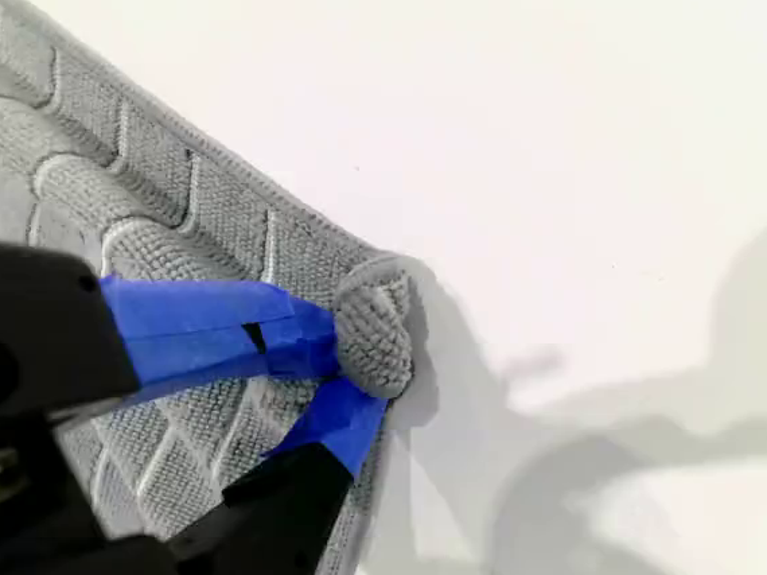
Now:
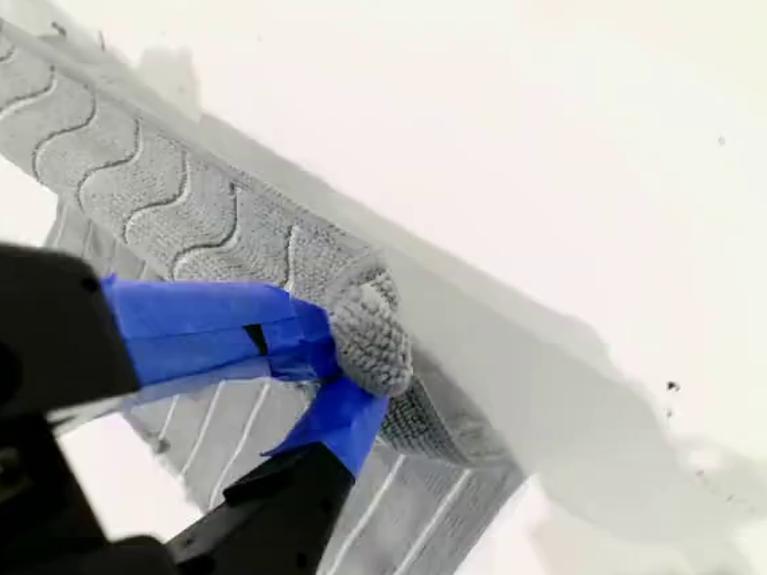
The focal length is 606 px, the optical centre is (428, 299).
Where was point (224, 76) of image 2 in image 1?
out of view
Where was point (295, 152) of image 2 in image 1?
out of view
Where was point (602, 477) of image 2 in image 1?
out of view
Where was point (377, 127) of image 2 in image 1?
out of view
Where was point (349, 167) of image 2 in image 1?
out of view
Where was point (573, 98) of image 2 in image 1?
out of view
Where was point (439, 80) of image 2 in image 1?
out of view
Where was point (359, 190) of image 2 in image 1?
out of view
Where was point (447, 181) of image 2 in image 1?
out of view
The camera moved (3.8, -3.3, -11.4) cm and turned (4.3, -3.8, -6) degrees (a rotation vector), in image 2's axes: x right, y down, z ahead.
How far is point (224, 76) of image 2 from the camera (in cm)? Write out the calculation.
In image 1: out of view, so can't triangulate
Depth ≈ 25.5 cm
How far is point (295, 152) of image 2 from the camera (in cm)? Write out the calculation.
In image 1: out of view, so can't triangulate
Depth ≈ 24.2 cm
